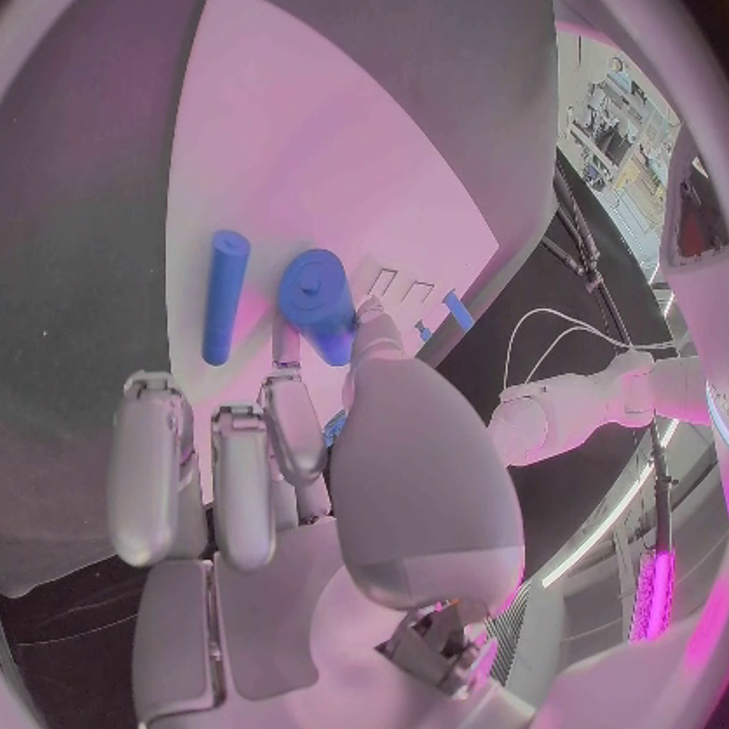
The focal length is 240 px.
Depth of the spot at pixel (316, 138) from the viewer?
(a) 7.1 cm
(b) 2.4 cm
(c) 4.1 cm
a
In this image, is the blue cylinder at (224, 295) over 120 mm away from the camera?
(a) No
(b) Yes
a
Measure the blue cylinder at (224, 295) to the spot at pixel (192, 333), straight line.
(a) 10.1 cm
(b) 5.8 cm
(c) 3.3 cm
c
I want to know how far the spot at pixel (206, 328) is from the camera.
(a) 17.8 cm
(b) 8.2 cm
b
